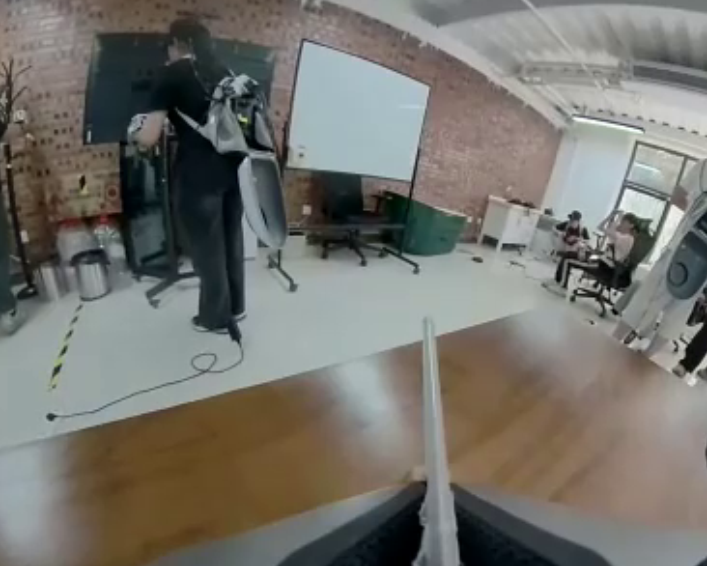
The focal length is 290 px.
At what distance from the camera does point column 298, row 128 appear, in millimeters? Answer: 2008 millimeters
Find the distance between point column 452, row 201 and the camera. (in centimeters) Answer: 416.7 centimeters
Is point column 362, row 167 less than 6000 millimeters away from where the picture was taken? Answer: yes
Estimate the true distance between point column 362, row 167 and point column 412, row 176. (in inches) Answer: 21.6 inches
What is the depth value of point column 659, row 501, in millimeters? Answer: 132 millimeters
